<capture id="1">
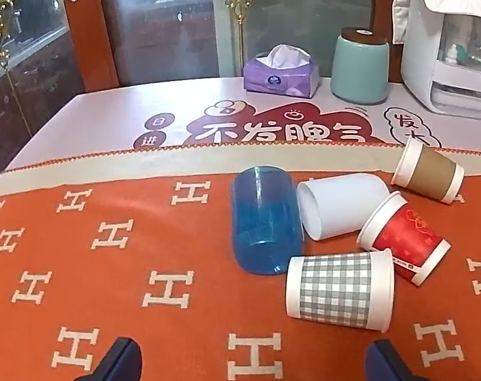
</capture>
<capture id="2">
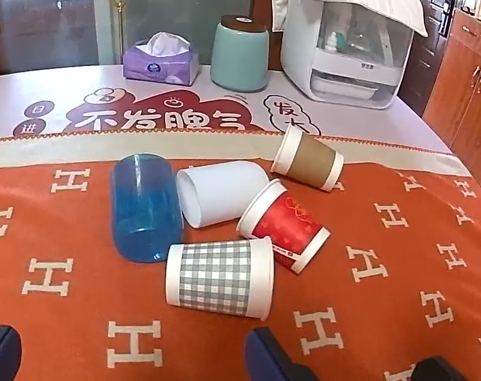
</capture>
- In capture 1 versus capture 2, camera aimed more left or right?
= left
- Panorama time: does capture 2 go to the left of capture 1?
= no
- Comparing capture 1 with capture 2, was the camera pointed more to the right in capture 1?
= no
